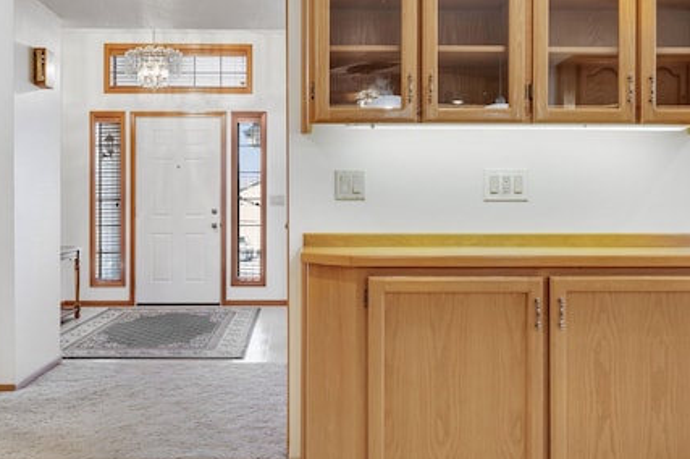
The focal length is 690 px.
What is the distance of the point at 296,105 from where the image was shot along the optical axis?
8.54 feet

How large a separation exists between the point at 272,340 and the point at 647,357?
3601 millimetres

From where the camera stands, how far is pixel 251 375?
4.27m

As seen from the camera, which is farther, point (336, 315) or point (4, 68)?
point (4, 68)

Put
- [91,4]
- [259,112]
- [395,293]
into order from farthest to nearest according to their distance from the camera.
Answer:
[259,112] → [91,4] → [395,293]

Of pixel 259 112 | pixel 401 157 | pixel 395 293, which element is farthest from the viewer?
pixel 259 112

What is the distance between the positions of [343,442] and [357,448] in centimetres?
5

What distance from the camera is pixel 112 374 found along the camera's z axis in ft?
14.0

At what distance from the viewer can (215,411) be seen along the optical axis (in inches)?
138

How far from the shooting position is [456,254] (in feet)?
6.84

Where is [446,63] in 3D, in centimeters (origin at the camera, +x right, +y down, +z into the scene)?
(35, -57, 240)

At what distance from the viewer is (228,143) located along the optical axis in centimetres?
707

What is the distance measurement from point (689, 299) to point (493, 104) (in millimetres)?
865

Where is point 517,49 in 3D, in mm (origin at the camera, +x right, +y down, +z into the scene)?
(582, -610, 2391)

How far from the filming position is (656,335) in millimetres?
2155

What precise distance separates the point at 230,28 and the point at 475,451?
383cm

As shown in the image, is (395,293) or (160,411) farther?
(160,411)

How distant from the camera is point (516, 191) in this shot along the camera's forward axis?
2668 mm

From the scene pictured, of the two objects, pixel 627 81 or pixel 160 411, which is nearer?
pixel 627 81

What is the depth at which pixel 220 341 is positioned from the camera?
5277mm

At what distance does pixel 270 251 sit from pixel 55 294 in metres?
2.91

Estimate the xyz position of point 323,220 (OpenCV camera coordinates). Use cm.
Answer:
(-8, -3, 263)

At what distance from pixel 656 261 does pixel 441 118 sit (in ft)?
2.63
